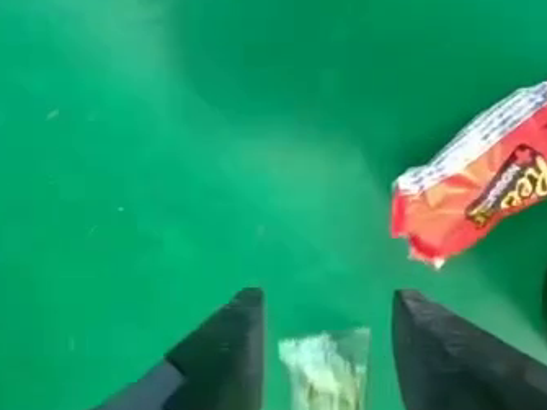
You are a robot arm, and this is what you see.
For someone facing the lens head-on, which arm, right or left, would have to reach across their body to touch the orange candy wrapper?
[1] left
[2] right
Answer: 2
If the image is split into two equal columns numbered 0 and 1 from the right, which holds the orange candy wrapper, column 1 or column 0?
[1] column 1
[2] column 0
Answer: 2
